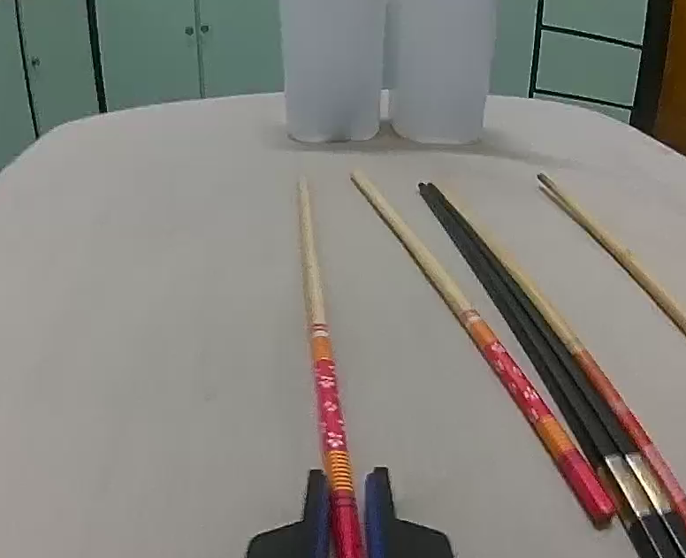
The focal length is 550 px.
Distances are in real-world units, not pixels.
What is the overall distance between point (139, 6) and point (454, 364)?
2.110 meters

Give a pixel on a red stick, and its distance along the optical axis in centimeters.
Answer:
(324, 381), 15.9 centimeters

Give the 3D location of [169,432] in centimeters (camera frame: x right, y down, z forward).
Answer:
(-5.0, 4.3, 14.5)

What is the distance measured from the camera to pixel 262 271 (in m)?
0.221

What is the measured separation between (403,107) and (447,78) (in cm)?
3.8

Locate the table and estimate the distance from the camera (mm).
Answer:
(37, 363), 170 mm

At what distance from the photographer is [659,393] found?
15.9 centimetres

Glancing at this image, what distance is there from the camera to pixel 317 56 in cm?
33.7

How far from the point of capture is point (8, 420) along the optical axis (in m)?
0.146

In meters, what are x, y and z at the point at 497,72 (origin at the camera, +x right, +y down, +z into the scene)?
(0.520, -0.718, 1.715)

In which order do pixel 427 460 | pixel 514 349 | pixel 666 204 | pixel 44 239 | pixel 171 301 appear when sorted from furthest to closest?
pixel 666 204
pixel 44 239
pixel 171 301
pixel 514 349
pixel 427 460

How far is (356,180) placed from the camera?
303mm

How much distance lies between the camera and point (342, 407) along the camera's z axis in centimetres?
15.5

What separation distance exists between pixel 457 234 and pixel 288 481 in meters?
0.152

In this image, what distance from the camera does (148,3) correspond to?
1781 millimetres

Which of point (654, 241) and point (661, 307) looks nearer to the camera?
point (661, 307)

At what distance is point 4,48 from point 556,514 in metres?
1.910

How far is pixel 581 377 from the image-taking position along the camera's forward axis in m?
0.161

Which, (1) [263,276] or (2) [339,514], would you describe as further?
(1) [263,276]
